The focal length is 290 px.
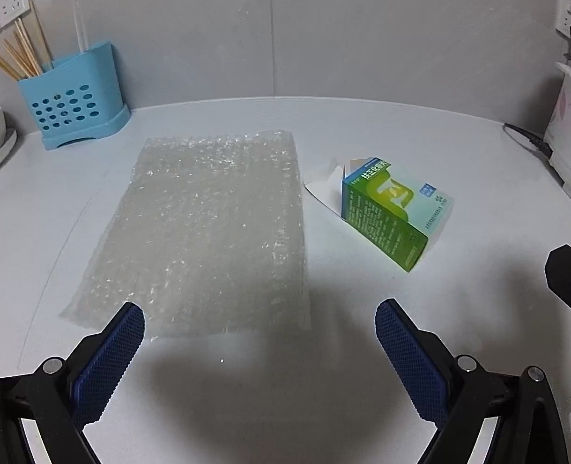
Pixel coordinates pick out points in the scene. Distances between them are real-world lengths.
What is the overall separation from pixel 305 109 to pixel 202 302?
0.986ft

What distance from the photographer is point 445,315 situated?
7.13 inches

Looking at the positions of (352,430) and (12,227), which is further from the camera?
(12,227)

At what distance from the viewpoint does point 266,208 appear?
243 millimetres

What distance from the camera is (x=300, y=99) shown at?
0.40m

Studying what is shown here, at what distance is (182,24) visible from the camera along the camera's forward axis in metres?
0.30

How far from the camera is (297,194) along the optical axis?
0.840 ft

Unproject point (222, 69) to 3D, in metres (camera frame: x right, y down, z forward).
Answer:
(-0.086, -0.234, 0.360)

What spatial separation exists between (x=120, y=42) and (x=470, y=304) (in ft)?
1.71

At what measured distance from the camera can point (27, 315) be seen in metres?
0.16

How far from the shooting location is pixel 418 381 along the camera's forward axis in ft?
0.25

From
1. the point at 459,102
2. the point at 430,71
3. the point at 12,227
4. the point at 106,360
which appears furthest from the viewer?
the point at 459,102

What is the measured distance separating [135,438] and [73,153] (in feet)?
1.25

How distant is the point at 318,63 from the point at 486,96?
0.31m

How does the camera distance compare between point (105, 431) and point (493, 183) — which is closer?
point (105, 431)

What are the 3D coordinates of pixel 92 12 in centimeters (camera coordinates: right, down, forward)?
(-27.0, -32.1, 25.4)

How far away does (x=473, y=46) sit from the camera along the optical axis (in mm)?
311
